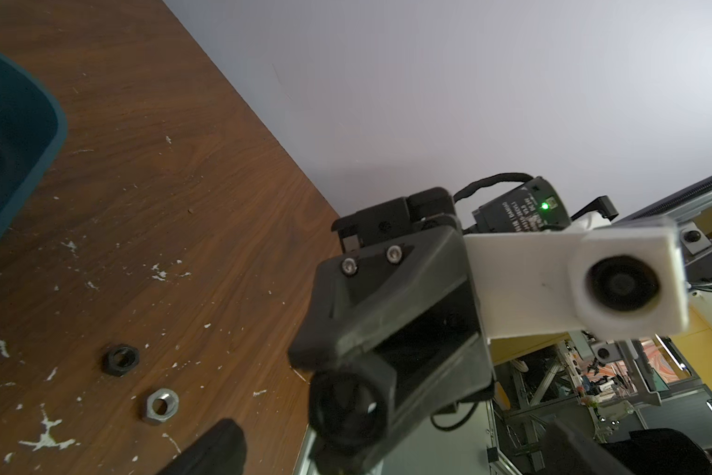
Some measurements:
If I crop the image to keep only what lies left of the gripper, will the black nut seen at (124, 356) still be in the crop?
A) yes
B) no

A

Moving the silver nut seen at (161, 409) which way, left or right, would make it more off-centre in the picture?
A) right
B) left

B

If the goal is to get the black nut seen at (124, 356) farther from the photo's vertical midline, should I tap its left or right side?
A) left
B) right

B

